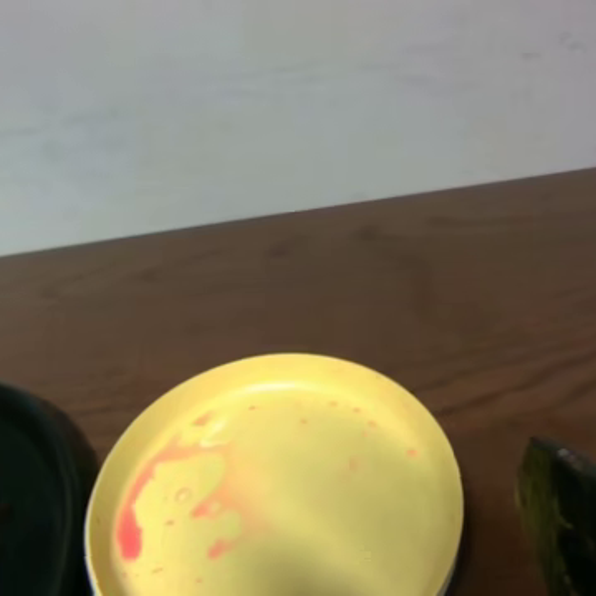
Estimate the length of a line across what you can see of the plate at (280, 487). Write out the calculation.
Real size ≈ 18.7 cm
Opposite edges: (100, 475), (457, 475)
Apparent size = 457 - 100 = 357 px
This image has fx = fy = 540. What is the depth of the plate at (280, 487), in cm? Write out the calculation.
Depth = focal length · real size / apparent size = 540 · 18.7 / 357 = 28.3 cm
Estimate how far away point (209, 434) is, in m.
0.325
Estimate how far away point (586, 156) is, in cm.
58.0
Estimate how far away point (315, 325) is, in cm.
42.5
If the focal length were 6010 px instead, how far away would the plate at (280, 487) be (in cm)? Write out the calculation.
Depth = focal length · real size / apparent size = 6010 · 18.7 / 357 = 314.8 cm
